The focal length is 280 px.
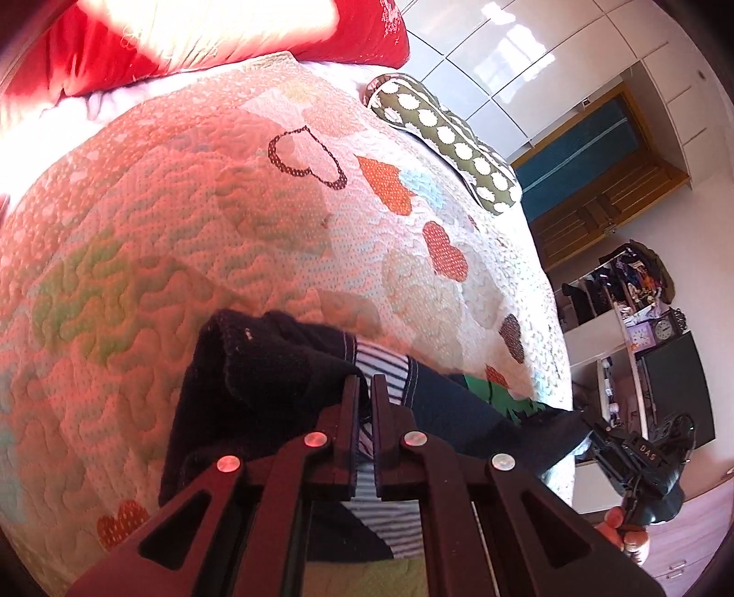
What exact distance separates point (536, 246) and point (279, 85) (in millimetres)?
2966

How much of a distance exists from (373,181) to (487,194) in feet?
1.086

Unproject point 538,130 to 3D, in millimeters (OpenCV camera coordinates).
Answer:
(1265, -1298, 1450)

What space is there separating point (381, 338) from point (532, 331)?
34.3 centimetres

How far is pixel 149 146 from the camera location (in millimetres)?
161

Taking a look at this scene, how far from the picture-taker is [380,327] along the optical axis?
9.45 inches

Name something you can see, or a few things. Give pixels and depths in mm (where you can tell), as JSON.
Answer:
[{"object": "heart-patterned quilted bedspread", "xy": [230, 206], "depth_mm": 194}, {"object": "blue-and-white striped waistband", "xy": [385, 368]}, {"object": "red pillow", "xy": [230, 41]}, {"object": "dark navy pants", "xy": [275, 381]}]

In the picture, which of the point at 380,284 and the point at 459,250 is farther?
the point at 459,250

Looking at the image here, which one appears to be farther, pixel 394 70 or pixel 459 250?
pixel 394 70

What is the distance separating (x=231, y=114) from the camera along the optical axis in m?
0.245

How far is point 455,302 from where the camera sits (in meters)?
0.318

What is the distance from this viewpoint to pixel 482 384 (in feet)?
0.873

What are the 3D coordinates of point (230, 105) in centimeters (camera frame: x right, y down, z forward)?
(-16.4, -24.9, 25.0)

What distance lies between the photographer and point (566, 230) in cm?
220.1

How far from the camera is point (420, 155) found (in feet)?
1.560

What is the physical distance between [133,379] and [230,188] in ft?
0.542

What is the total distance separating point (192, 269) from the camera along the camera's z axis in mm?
162

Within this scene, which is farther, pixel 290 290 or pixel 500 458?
pixel 290 290
